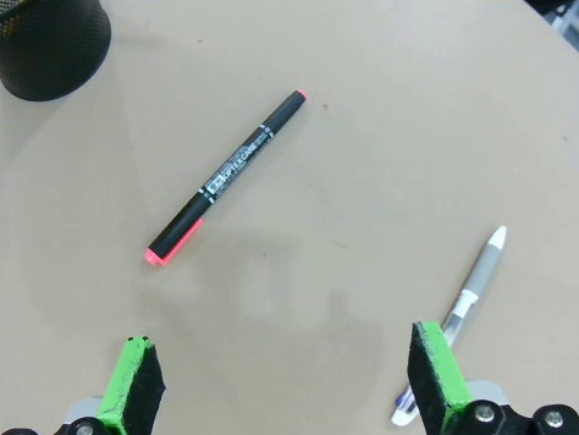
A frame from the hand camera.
[INFO] larger camera distance the silver-white pen at <459, 315> or the holder at <21, 15>: silver-white pen
[INFO] camera depth of the dark pen at <225, 177> (cm): 24.1
[INFO] camera range to the spot at <142, 339> (cm): 12.4
[INFO] the spot at <445, 433> z-depth (cm): 9.4
[INFO] viewer distance to the spot at <251, 252> (cm): 24.7
